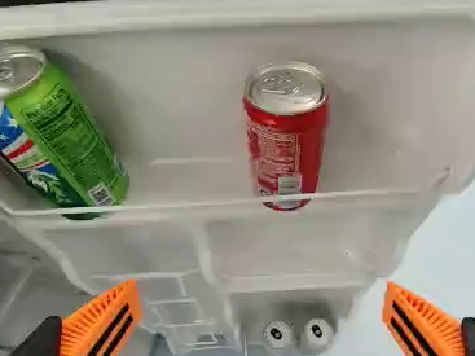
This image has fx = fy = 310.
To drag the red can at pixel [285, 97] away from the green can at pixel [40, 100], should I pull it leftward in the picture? No.
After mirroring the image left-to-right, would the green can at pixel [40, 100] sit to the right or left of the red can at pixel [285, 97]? Right.
